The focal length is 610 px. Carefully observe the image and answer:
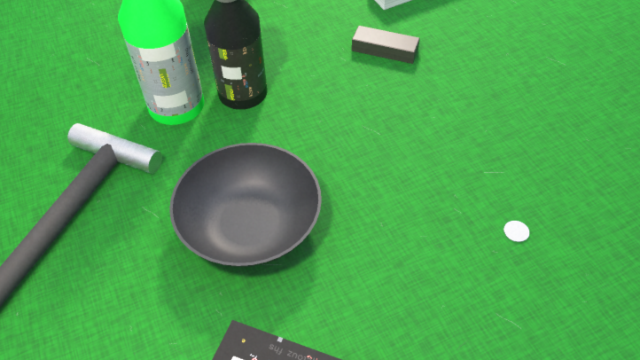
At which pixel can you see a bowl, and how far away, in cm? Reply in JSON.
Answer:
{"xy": [245, 204], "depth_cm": 65.9}

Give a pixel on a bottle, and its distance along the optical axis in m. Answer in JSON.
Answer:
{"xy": [235, 46], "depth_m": 0.675}

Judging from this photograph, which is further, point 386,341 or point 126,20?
point 126,20

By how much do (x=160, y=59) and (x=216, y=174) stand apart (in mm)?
137

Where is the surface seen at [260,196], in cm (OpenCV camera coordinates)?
(-6.5, 1.8, 66.5)

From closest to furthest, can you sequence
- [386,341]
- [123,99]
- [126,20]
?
[386,341], [126,20], [123,99]

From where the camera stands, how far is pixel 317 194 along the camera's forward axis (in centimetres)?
62.0

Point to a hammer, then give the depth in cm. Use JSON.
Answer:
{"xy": [41, 237], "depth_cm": 61.3}

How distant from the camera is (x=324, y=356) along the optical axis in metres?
0.520

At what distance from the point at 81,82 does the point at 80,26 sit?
117 mm

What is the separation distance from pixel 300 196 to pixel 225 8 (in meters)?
0.216

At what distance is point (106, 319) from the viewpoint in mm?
582

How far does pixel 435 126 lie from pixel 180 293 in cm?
35.1

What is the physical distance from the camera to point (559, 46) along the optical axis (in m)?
0.815

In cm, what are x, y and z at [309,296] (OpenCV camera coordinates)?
(-1.0, 11.3, 59.5)

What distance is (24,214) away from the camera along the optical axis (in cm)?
65.9

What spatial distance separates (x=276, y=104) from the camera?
29.79 inches

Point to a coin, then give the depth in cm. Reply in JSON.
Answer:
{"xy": [516, 231], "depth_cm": 63.5}

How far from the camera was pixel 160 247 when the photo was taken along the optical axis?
24.84 inches

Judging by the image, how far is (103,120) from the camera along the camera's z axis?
744 millimetres
